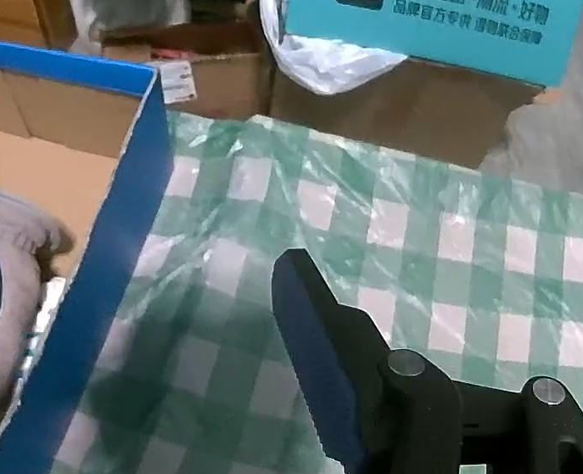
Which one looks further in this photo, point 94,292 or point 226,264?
point 226,264

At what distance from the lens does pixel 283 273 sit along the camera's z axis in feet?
0.39

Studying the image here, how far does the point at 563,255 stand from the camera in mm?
402

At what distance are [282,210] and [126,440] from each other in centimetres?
19.0

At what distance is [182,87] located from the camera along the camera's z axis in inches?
29.46

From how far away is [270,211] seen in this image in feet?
1.23

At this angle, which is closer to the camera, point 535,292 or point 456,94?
point 535,292

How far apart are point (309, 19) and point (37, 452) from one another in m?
0.48

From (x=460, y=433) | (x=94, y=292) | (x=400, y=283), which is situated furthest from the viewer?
(x=400, y=283)

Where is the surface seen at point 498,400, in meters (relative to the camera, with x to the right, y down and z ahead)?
(0.039, 0.031, 0.088)

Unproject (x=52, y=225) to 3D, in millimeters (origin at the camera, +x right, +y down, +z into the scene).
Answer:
(-150, -4, 307)

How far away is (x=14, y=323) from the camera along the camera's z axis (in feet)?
0.85

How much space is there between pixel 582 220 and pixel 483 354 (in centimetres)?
14.8

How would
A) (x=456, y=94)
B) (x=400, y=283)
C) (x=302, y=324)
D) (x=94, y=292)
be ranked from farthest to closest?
(x=456, y=94) > (x=400, y=283) > (x=94, y=292) > (x=302, y=324)

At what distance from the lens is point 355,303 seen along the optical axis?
0.37m

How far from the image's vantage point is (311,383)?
9.9 cm

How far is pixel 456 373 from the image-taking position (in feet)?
1.19

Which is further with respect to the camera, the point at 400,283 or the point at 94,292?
the point at 400,283

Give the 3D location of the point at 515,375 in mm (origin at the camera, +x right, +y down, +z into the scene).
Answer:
(175, 109, 367)

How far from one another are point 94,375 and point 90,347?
0.03 m

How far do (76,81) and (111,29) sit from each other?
53.4 centimetres

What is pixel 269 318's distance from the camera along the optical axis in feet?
1.15

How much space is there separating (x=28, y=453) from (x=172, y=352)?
112 millimetres
